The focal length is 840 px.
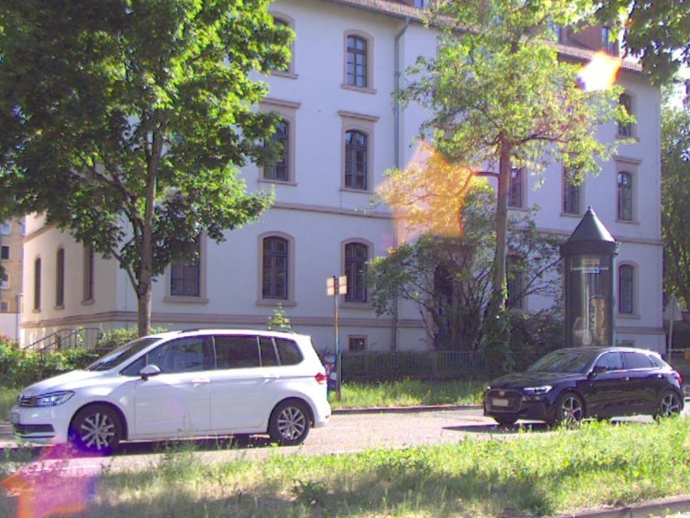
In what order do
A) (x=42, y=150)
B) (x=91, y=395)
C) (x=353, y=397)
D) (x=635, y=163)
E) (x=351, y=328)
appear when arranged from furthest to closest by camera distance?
(x=635, y=163) > (x=351, y=328) > (x=353, y=397) > (x=42, y=150) > (x=91, y=395)

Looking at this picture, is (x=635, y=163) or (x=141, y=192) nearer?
(x=141, y=192)

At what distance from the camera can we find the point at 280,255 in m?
30.8

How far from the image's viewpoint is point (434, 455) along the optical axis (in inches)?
321

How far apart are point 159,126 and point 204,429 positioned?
814 centimetres

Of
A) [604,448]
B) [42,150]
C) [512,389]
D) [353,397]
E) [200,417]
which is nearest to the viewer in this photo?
[604,448]

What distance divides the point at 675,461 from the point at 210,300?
73.0ft

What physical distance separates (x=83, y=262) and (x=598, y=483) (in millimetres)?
26206

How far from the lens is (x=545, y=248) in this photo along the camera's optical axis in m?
31.1

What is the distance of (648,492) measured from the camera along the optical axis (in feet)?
23.7

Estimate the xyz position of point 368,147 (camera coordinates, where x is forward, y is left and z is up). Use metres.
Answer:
(32.83, -0.83, 4.07)

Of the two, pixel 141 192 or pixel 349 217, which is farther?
pixel 349 217

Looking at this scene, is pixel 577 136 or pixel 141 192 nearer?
pixel 141 192

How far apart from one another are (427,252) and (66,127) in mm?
17434

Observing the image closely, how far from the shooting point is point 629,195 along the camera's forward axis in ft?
134

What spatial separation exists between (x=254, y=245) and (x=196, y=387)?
1896 centimetres

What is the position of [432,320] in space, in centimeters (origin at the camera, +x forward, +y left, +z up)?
(3425, -345, -242)

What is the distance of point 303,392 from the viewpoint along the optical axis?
12146 millimetres

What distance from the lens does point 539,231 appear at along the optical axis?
30.8 meters

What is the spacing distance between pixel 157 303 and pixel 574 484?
22245 millimetres

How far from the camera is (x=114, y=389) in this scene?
10459mm

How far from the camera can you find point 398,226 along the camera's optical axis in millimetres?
32806

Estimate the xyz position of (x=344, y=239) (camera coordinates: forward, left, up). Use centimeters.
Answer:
(3631, 11, 78)
